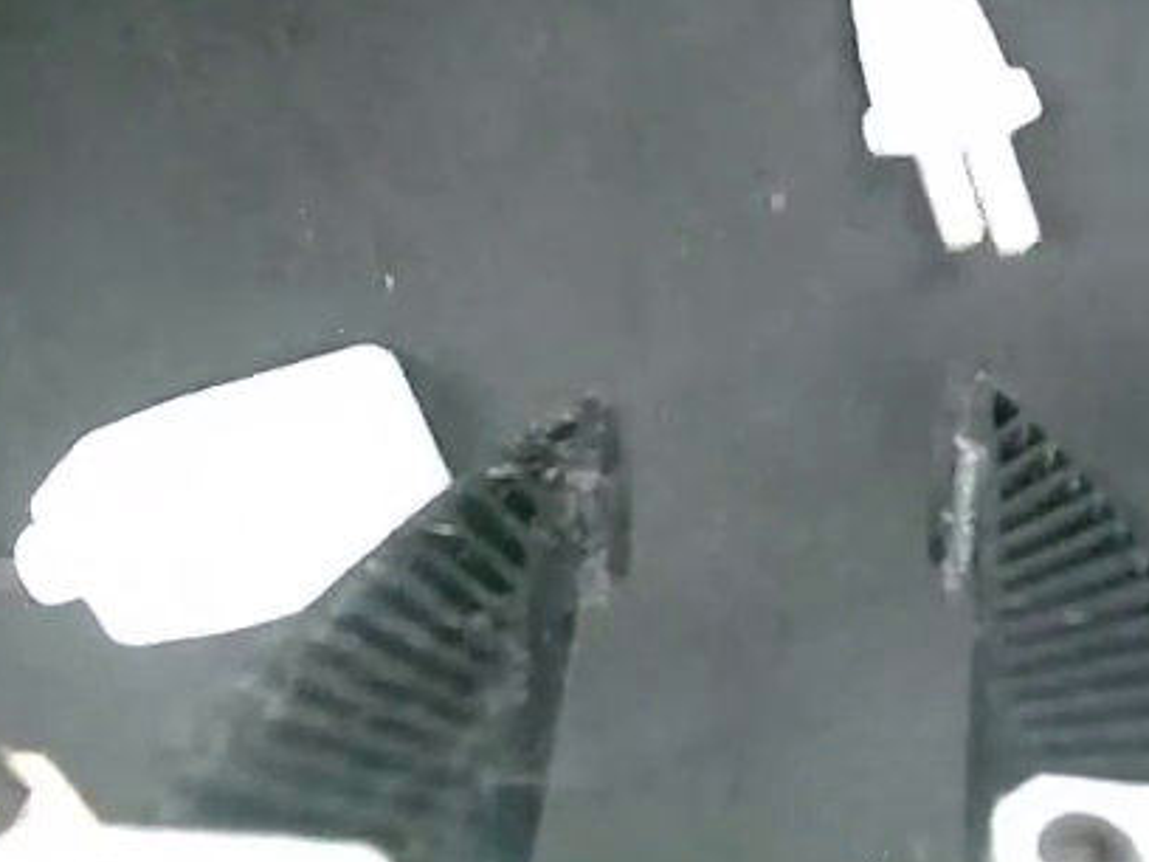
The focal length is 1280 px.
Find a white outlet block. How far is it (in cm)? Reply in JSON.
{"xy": [229, 491], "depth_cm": 18.8}
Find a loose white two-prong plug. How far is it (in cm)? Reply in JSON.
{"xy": [933, 77], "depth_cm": 16.4}
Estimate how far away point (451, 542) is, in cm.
10.5
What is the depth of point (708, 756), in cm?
21.6
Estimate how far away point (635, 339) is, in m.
0.184
